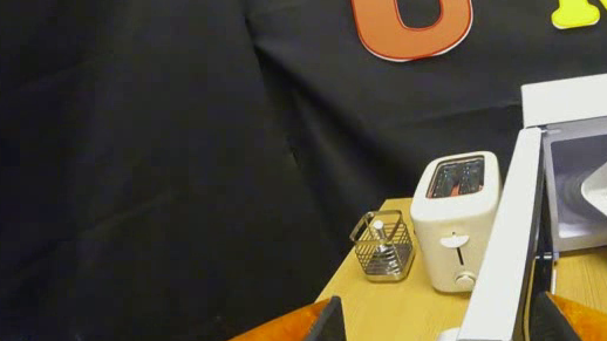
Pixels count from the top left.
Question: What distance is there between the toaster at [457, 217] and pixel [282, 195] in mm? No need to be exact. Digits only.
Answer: 552

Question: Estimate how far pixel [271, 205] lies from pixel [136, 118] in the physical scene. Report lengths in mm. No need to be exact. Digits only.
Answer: 387

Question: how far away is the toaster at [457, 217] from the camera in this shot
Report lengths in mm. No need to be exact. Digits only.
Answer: 412

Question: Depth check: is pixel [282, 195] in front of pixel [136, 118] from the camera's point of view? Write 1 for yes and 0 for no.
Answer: 0

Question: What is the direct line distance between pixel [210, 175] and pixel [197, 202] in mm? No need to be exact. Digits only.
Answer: 72

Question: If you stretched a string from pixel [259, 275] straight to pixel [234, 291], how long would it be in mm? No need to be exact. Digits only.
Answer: 77

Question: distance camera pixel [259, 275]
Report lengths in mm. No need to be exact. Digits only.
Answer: 885

